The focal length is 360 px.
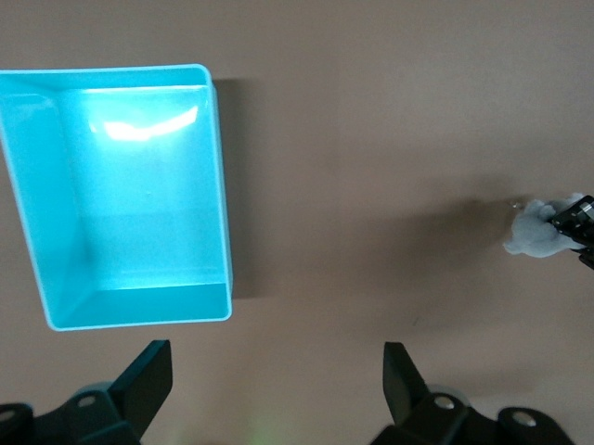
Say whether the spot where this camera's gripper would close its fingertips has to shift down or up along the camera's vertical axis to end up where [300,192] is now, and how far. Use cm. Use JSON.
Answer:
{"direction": "up", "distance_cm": 11.4}

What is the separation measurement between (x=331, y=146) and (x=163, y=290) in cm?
34.3

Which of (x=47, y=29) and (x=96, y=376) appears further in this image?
(x=96, y=376)

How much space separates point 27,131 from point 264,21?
33.4cm

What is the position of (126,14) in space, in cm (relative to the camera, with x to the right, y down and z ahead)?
(-22.8, -27.9, 46.9)

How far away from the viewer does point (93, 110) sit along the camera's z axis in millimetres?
496

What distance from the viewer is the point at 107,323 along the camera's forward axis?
482 millimetres

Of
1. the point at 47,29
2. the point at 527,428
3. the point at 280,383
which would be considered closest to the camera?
the point at 527,428

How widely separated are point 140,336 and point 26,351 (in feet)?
0.614

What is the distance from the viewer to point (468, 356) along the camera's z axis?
2.129ft

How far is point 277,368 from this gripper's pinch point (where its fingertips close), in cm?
50.0

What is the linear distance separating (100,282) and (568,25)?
795mm

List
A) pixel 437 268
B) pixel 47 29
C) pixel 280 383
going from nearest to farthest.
1. pixel 47 29
2. pixel 437 268
3. pixel 280 383

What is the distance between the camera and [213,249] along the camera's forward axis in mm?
562

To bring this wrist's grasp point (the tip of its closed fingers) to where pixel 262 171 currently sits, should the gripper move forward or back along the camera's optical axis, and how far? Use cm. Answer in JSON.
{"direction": "forward", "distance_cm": 37.2}

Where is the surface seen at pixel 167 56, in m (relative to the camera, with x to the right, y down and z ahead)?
(-0.180, -0.232, 0.485)

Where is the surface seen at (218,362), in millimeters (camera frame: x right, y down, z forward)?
(-140, 235, 617)

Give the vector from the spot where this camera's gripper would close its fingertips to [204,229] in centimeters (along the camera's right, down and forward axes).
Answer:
(-13.6, -5.8, 38.8)

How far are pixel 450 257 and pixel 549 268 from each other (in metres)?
0.183

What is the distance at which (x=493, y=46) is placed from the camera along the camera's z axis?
1.678ft

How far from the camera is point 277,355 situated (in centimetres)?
62.0

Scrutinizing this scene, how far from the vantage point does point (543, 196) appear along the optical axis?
57.8 cm

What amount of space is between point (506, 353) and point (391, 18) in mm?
601

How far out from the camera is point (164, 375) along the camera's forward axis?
0.145 m

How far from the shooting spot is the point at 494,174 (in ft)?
1.843

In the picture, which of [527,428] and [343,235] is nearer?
[527,428]

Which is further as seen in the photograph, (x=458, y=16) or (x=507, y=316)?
(x=507, y=316)
